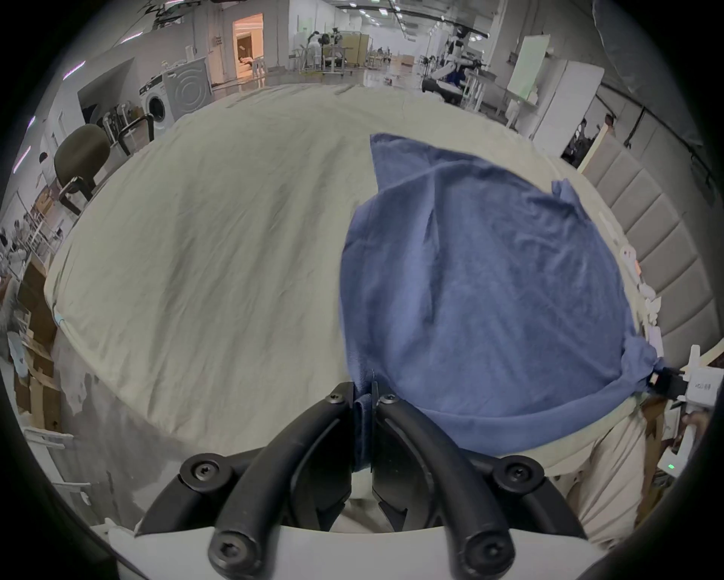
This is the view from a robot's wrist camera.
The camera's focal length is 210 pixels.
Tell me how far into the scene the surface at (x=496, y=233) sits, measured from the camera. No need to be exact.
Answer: About 10 inches
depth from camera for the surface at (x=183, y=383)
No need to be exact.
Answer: About 5 inches
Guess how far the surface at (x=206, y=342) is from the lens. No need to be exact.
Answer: About 6 inches
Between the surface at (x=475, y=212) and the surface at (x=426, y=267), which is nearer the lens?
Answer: The surface at (x=426, y=267)
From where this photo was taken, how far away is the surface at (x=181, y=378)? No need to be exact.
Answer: About 5 inches
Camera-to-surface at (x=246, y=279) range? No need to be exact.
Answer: About 7 inches
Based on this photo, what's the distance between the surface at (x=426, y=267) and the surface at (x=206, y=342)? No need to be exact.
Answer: About 8 inches
